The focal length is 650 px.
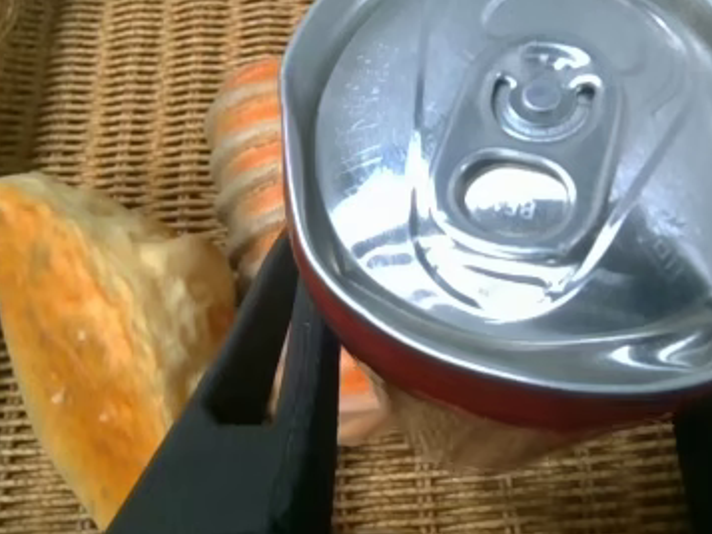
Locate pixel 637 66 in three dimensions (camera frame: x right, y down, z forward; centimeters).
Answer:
(4.1, -2.9, 8.9)

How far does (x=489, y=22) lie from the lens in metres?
0.094

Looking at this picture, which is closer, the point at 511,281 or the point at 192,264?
the point at 511,281

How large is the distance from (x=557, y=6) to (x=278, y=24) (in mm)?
237

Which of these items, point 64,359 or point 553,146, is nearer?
point 553,146

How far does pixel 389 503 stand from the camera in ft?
0.735

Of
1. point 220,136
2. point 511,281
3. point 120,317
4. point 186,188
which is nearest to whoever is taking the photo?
point 511,281

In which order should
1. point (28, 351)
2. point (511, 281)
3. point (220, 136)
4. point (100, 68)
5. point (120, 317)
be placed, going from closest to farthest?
point (511, 281), point (120, 317), point (28, 351), point (220, 136), point (100, 68)

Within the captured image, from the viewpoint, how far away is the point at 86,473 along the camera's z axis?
20.0cm

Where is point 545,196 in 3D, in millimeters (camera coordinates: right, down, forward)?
(26, -10, 85)

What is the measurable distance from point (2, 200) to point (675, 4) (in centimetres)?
19.5

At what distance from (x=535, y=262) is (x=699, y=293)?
0.022m

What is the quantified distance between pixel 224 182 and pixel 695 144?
0.587ft

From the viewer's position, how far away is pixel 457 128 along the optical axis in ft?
0.292

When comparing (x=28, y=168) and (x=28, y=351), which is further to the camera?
(x=28, y=168)

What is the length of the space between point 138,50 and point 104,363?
0.175 metres

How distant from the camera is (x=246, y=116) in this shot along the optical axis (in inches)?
9.42

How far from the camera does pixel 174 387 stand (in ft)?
0.610

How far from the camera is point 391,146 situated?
91mm

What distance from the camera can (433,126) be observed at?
90 millimetres

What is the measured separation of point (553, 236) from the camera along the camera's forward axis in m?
0.083

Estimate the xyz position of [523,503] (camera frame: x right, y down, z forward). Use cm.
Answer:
(5.8, 8.1, 21.8)

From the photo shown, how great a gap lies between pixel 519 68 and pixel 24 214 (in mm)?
168
